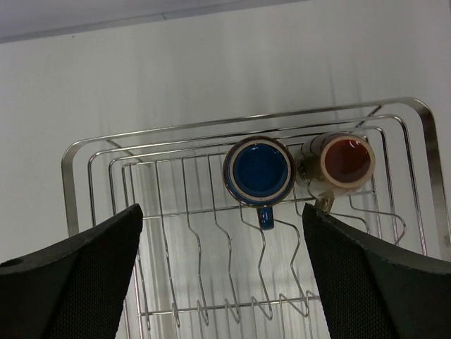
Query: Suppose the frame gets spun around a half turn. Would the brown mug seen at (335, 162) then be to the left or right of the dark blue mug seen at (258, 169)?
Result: left
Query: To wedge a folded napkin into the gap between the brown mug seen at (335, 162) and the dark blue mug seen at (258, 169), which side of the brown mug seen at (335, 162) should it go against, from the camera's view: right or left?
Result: left
